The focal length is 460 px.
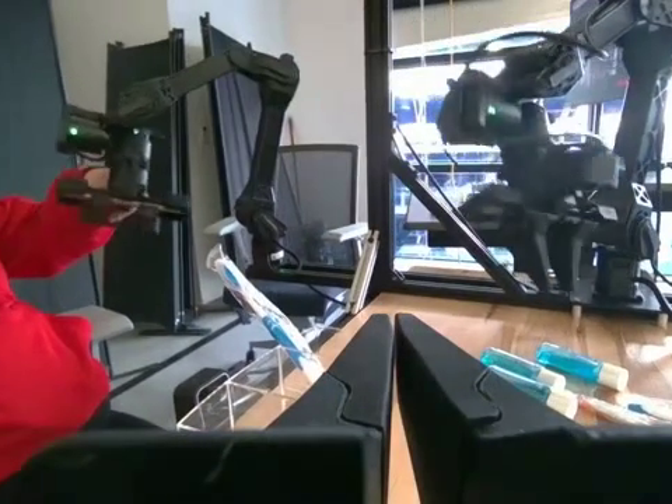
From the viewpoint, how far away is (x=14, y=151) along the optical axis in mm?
1785

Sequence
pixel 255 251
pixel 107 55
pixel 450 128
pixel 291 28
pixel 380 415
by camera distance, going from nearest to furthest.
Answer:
pixel 380 415 < pixel 450 128 < pixel 255 251 < pixel 107 55 < pixel 291 28

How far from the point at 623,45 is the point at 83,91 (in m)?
3.016

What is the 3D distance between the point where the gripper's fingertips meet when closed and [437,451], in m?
0.041

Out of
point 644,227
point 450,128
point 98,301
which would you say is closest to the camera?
point 450,128

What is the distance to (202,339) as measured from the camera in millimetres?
2833

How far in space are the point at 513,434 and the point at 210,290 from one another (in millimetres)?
3322

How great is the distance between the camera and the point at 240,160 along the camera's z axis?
116.05 inches

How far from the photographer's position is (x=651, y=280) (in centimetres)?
62.3

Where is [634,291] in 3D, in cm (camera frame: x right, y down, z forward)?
(42.8, 5.7, 62.6)

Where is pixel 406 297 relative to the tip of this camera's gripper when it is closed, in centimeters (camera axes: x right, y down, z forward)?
(10.4, 5.8, 64.9)

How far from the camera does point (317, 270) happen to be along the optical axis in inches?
34.47

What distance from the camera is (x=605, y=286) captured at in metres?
0.642

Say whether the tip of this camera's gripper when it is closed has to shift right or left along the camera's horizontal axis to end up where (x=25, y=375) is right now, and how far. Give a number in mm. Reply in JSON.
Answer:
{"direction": "left", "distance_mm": 466}

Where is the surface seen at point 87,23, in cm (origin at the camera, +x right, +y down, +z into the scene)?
(-147.4, -136.0, 273.3)

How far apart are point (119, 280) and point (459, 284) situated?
2.798m

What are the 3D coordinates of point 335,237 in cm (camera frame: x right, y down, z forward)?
(0.0, -5.9, 181.0)

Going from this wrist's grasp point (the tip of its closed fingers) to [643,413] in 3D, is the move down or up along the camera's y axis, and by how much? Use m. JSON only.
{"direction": "down", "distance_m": 0.132}

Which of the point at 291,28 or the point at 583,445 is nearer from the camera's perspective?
the point at 583,445

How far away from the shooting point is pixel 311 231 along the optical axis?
86.81 inches

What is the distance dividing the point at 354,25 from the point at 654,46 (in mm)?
3158

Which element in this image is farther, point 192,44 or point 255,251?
point 192,44

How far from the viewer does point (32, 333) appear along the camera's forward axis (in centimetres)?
71.6

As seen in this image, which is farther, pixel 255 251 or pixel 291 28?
pixel 291 28

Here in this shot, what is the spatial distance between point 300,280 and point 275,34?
3126mm

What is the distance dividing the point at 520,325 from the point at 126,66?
2.840m

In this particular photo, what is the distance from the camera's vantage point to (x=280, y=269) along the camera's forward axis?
89.1 centimetres
